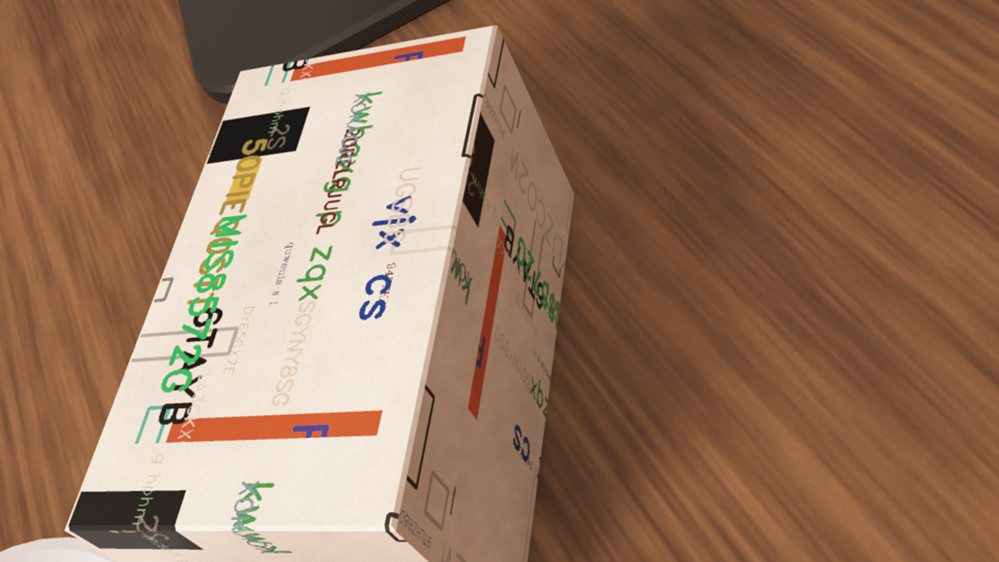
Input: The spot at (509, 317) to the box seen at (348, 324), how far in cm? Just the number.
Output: 4.6
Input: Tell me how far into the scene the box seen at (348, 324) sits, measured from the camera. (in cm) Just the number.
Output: 21.7
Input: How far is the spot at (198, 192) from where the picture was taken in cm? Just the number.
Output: 25.9
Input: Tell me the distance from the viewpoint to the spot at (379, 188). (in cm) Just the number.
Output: 23.7
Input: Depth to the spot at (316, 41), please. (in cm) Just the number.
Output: 38.0
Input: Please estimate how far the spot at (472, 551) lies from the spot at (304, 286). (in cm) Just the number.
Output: 6.7
